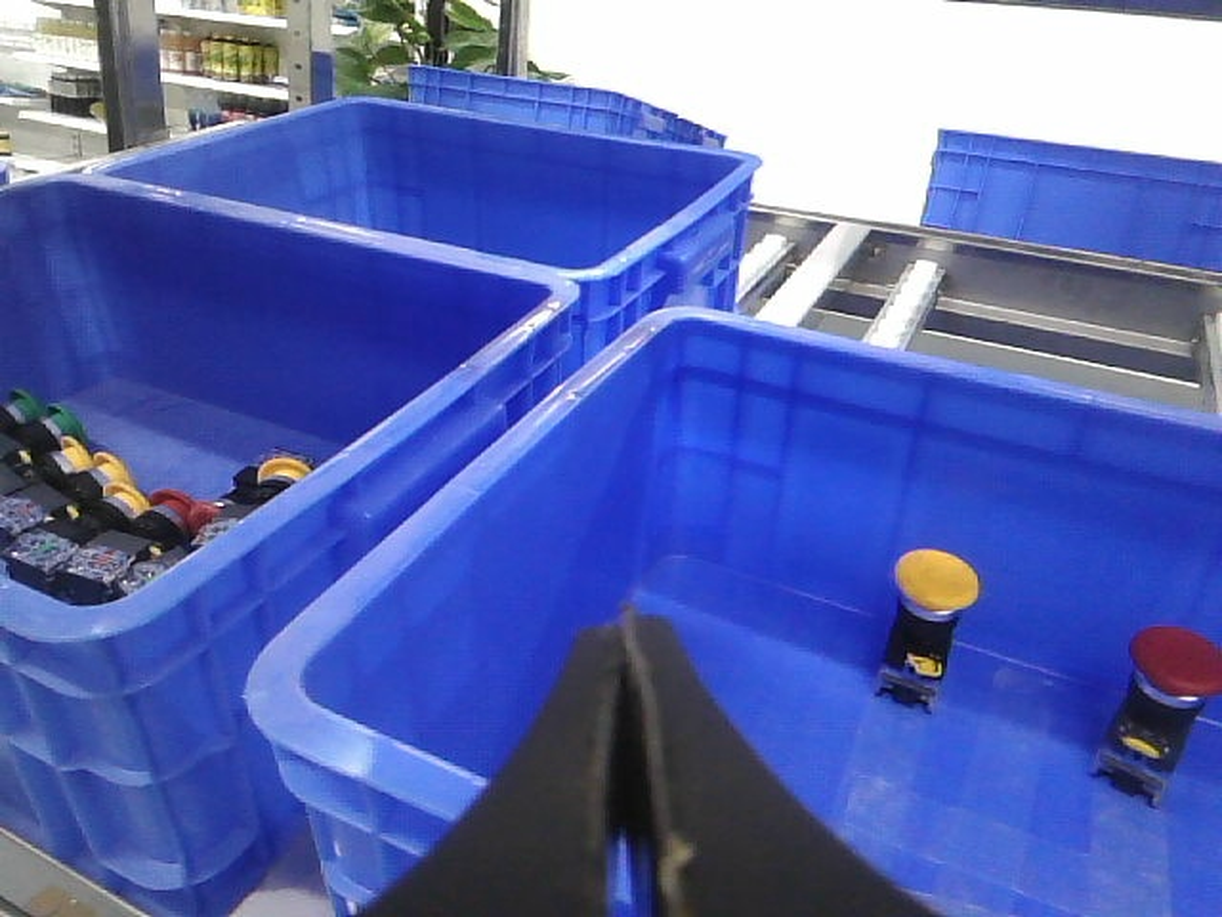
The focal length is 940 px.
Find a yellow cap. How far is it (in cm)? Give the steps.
Location: (940, 581)
Edges: (896, 580), (978, 580)
Apparent size = 978 - 896 = 82 px
Actual size ≈ 3.9 cm
Distance = focal length * actual size / apparent size = 940 * 3.9 / 82 = 44.7 cm
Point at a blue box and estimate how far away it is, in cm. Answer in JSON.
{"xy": [363, 172], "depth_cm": 92.8}
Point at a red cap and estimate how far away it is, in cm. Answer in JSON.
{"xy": [1177, 660], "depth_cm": 40.5}
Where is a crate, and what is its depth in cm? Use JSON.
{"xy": [214, 339], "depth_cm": 66.9}
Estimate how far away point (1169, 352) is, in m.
1.011
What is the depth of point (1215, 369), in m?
0.896
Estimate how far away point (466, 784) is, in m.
0.241
